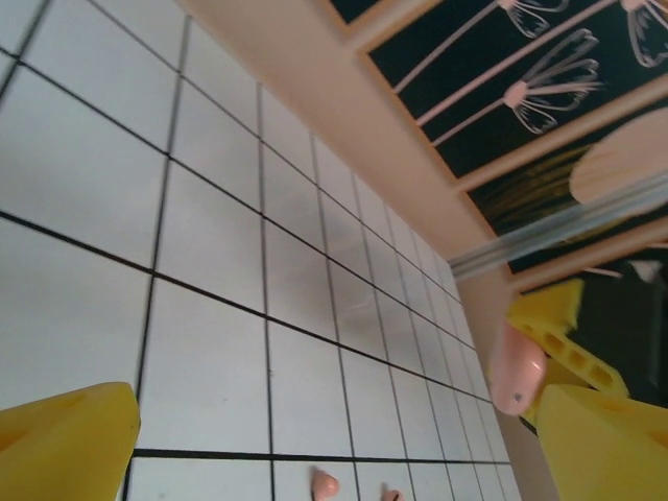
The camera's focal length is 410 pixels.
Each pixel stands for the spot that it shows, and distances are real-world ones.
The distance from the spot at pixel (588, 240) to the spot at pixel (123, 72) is 34.2 in.
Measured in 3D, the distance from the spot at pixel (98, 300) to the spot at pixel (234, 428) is 4.4 in.
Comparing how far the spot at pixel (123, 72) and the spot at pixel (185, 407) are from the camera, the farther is the spot at pixel (123, 72).
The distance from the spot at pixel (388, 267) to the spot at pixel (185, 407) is 15.7 in.
